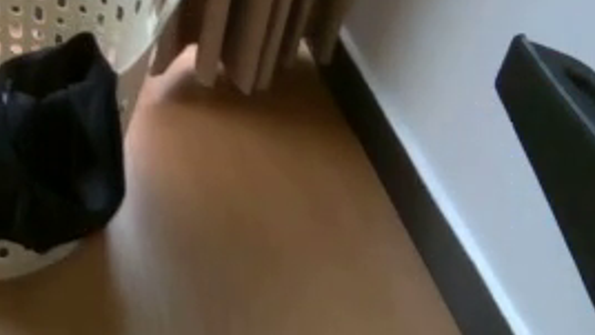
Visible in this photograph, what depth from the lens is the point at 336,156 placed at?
1313 mm

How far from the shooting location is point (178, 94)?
1335 mm

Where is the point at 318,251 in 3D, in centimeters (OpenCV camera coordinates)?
(2.8, 12.6, 113.5)

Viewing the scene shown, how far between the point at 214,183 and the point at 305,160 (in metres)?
0.179

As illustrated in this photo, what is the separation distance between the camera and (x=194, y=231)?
111.0cm

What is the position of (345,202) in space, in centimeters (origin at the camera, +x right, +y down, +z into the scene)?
(7.4, 5.6, 122.9)

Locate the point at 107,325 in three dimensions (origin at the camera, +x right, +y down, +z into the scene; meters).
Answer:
(-0.255, 0.211, 0.962)

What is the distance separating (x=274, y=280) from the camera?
108.4cm

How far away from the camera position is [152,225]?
1094mm

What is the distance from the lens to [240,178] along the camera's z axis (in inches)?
47.62

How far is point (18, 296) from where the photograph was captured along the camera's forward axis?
37.71 inches

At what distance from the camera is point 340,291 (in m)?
1.091

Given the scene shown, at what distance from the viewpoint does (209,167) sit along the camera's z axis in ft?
4.003
